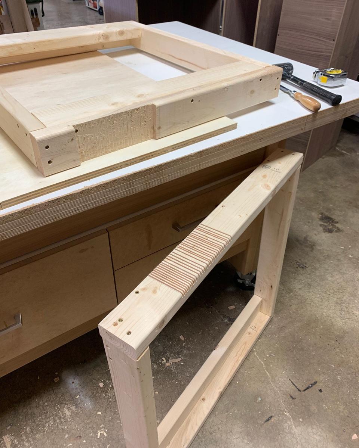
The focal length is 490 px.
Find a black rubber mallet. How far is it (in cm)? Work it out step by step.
Pixel: (308, 85)
Edges: (274, 64), (338, 103)
Apparent size = √((338 - 274)² + (103 - 64)²) = 75 px
Actual size ≈ 21.2 cm
Distance = focal length × actual size / apparent size = 490 × 21.2 / 75 = 138.5 cm
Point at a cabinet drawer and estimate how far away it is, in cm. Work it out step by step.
Pixel: (163, 227)
Edges: (113, 254), (241, 180)
Apparent size = √((241 - 113)² + (254 - 180)²) = 148 px
Actual size ≈ 41.4 cm
Distance = focal length × actual size / apparent size = 490 × 41.4 / 148 = 137.1 cm
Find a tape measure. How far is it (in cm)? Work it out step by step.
Pixel: (330, 76)
Edges: (312, 76), (347, 77)
Apparent size = √((347 - 312)² + (77 - 76)²) = 35 px
Actual size ≈ 10.0 cm
Distance = focal length × actual size / apparent size = 490 × 10.0 / 35 = 140.0 cm
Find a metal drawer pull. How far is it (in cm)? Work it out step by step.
Pixel: (187, 226)
Edges: (173, 229), (206, 217)
Apparent size = √((206 - 173)² + (229 - 217)²) = 35 px
Actual size ≈ 9.9 cm
Distance = focal length × actual size / apparent size = 490 × 9.9 / 35 = 138.6 cm
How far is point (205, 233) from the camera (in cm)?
111.7
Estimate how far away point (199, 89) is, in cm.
117.7
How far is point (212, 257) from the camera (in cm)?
106.3
